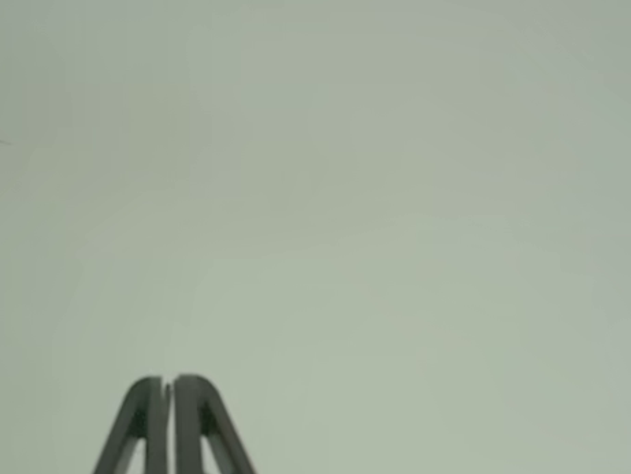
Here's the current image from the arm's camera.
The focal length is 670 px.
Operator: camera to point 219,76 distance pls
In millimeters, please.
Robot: 547 millimeters
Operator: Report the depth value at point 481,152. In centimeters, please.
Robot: 62 centimeters
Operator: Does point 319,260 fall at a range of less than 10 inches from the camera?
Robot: no
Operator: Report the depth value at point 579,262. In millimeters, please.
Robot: 682 millimeters
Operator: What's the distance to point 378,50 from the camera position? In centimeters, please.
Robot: 57 centimeters
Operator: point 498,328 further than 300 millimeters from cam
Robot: yes
